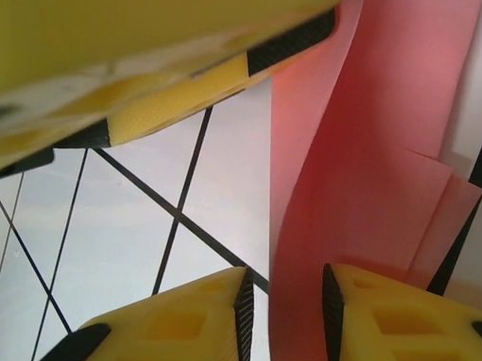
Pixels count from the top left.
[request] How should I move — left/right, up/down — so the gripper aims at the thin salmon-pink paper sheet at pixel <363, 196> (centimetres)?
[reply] right: 2.0 centimetres, then up: 1.7 centimetres
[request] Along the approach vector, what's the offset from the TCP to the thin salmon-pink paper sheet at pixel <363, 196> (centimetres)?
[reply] 1.5 centimetres
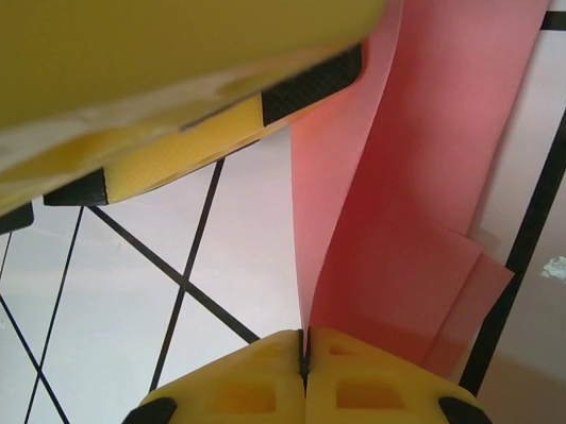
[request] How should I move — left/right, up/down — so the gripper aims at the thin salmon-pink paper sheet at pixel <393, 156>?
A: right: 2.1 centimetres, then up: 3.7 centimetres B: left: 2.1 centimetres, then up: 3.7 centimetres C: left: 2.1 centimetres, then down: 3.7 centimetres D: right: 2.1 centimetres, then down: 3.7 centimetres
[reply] A
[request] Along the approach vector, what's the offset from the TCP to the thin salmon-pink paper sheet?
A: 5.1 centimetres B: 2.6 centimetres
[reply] B
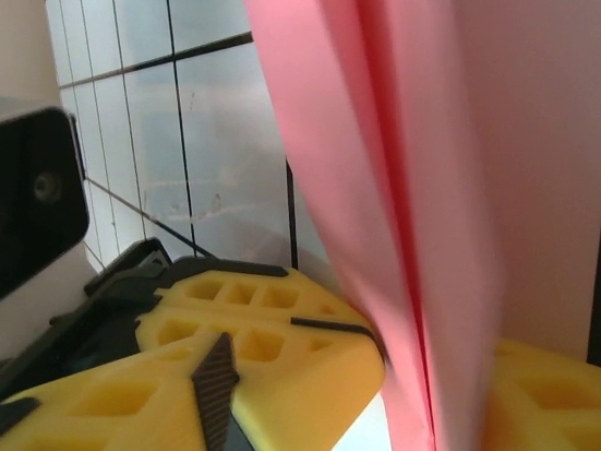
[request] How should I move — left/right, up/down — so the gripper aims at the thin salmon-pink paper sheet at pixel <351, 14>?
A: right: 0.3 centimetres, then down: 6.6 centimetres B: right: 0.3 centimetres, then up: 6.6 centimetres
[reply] B
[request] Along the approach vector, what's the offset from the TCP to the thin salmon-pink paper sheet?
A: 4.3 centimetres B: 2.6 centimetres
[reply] B
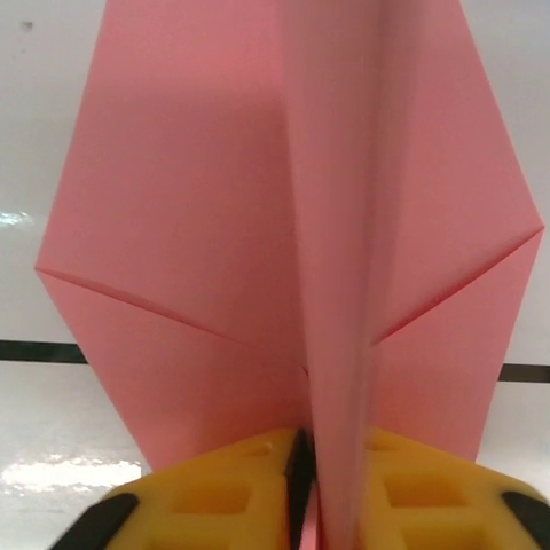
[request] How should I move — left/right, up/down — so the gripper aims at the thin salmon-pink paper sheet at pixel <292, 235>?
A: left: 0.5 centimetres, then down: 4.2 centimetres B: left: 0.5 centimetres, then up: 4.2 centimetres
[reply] B
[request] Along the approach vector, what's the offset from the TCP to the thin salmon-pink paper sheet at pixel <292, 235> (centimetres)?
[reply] 1.1 centimetres
